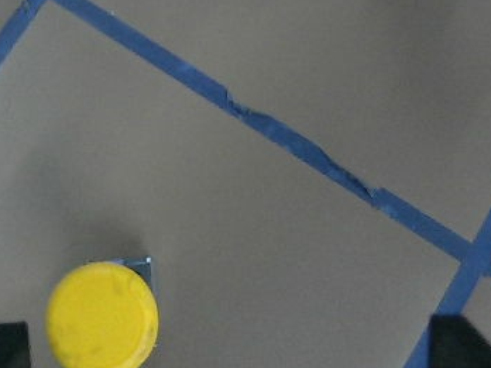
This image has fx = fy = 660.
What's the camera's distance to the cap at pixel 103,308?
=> About 219 mm from the camera.
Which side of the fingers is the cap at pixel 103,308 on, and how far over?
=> My estimate is 36 mm to the left.
